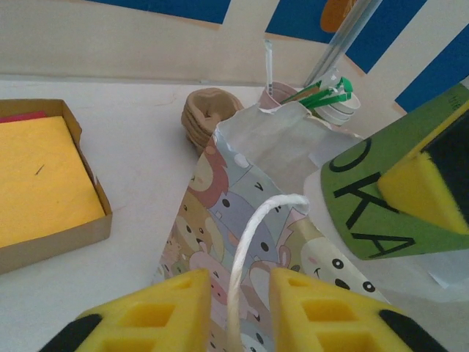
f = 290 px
Lining my fingers up with the paper bag @ (x=277, y=144) takes a sideways move of 34 millimeters right.
Along the tool axis, the paper bag @ (x=277, y=144) sits beyond the tool tip by 168 millimeters.
